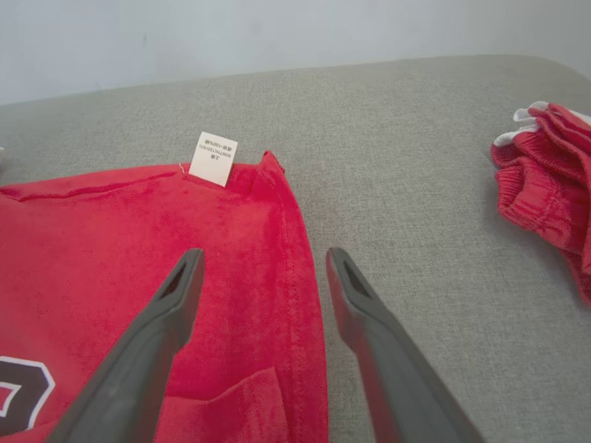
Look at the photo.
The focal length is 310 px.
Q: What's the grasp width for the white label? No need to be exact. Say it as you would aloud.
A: One inch
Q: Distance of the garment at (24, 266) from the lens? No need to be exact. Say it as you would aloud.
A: Seven inches
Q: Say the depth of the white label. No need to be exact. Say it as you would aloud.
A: Eight inches
